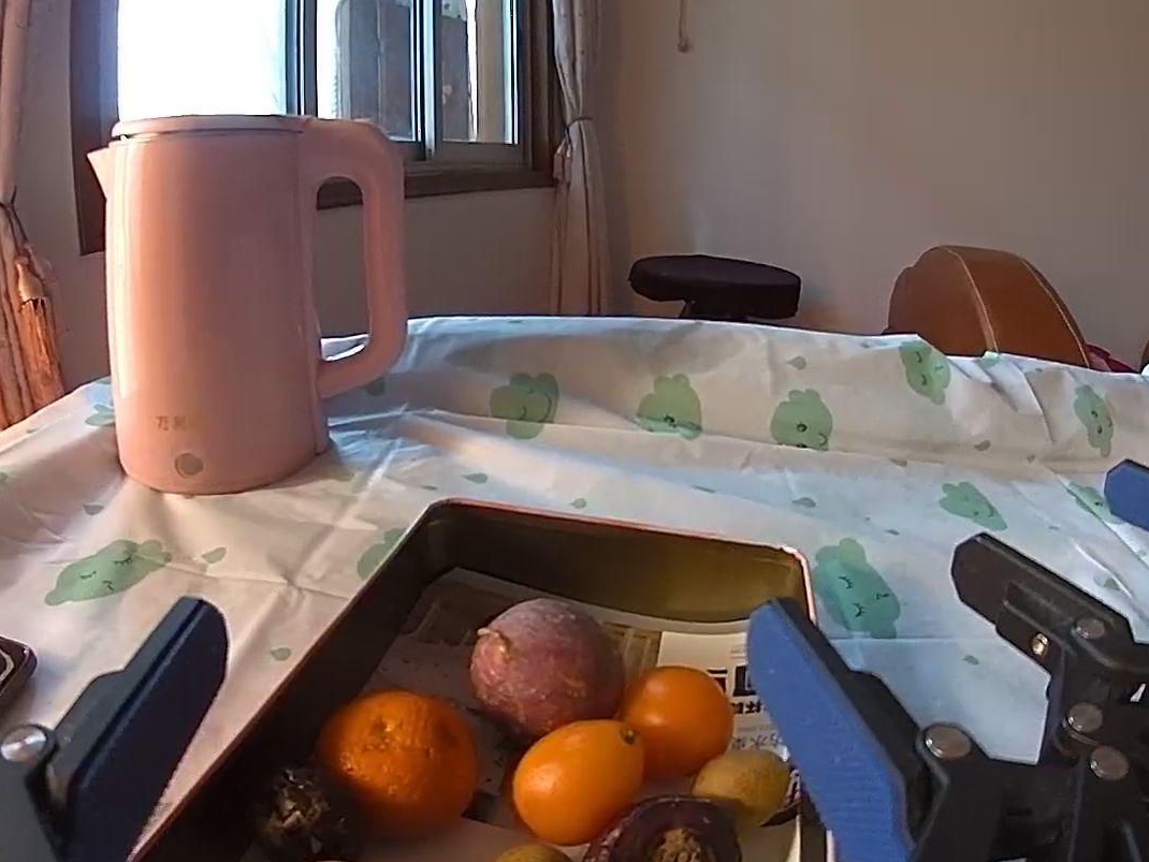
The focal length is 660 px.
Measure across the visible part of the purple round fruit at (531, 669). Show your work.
True span ≈ 4.5 cm
Endpoints: (472, 687), (616, 645)
Span in the image = √((616 - 472)² + (687 - 645)²) = 150 px
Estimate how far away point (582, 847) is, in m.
0.152
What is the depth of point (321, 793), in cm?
14.1
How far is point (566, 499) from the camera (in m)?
0.353
